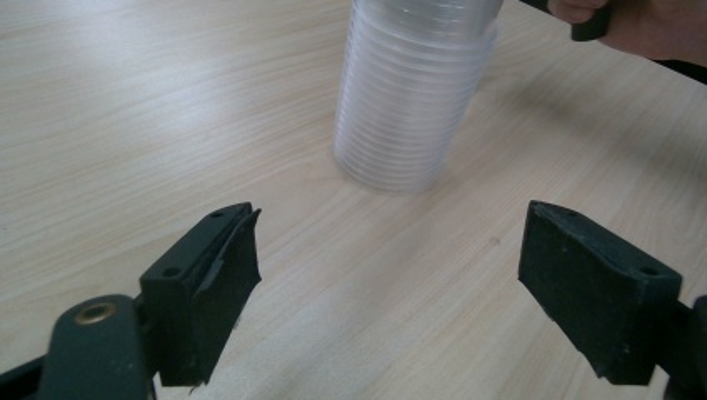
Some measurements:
How far is the surface at (591, 377) located from the surface at (149, 224)? I need it in centimeters. Answer in a sentence.
=> Going straight from the surface at (591, 377) to the surface at (149, 224) covers 22.0cm.
Which one is closer up, the surface at (105, 310) or the surface at (149, 224)? Answer in a sentence.
=> Between the surface at (105, 310) and the surface at (149, 224), the one that comes first in depth is the surface at (105, 310).
Find the depth of the surface at (591, 377). I need it in centimeters. Answer in a sentence.
=> In camera coordinates, the surface at (591, 377) has a depth of 16.1cm.
Along the viewing direction, how far away is the surface at (647, 45)? I need it in centimeters. Answer in a sentence.
=> From where the picture was taken, the surface at (647, 45) is about 24.8cm away.
Say the depth of the surface at (89, 130). I need it in centimeters. Answer in a sentence.
=> From where the picture was taken, the surface at (89, 130) is about 21.4cm away.
What's the as-the-crow-flies distance from the surface at (686, 217) to the surface at (647, 45)? I need it in centimeters. Answer in a sentence.
=> In the real scene, the surface at (686, 217) and the surface at (647, 45) are separated by 12.1cm, point to point.
Find the distance between the surface at (80, 357) and the camera. I need it in centimeters. Answer in a sentence.
=> The surface at (80, 357) lies at roughly 5.3cm from the camera.
Tell me the distance from the viewpoint to the surface at (686, 217). I need it in centimeters. Answer in a sentence.
=> The range from the camera to the surface at (686, 217) is 24.4cm.
